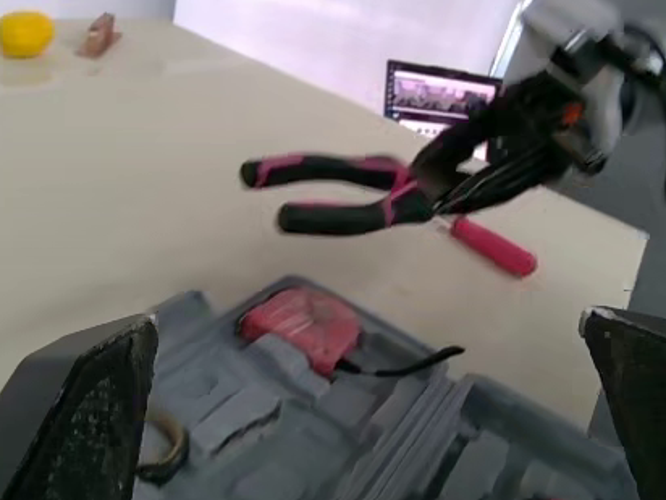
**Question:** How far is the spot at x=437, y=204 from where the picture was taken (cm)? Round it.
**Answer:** The estimated depth of the spot at x=437, y=204 from the camera is 37 centimetres.

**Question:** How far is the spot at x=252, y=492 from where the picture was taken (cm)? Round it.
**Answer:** The estimated depth of the spot at x=252, y=492 from the camera is 26 centimetres.

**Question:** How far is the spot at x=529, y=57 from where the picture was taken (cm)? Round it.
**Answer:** The estimated depth of the spot at x=529, y=57 from the camera is 34 centimetres.

